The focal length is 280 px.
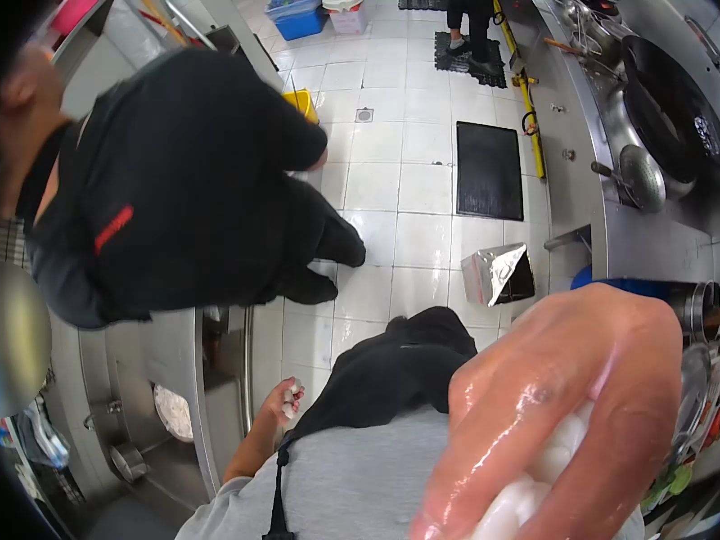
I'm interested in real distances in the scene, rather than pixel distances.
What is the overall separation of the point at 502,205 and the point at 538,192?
243 millimetres

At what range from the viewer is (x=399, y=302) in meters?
1.379

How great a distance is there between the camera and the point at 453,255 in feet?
4.512

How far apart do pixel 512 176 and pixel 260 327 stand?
168.1cm

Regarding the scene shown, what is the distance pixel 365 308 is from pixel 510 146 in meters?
1.269

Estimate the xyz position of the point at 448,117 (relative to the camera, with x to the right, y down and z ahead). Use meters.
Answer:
(0.520, -0.928, 1.428)

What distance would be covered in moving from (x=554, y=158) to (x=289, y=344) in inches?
63.16

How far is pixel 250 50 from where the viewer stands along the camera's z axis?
1.048 metres

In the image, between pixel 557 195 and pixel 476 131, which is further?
pixel 476 131

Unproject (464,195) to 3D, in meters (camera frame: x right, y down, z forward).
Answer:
(0.566, -0.404, 1.387)

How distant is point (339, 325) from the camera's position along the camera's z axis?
1.453 m

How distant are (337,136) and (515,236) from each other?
1193 mm

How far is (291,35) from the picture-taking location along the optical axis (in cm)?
150.2

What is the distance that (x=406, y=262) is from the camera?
1.419 m

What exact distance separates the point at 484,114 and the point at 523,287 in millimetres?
1113

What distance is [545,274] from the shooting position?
128.7 cm

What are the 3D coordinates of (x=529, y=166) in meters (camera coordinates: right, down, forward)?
(0.978, -0.605, 1.310)

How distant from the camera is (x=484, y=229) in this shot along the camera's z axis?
1346mm

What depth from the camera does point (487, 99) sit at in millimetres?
1368
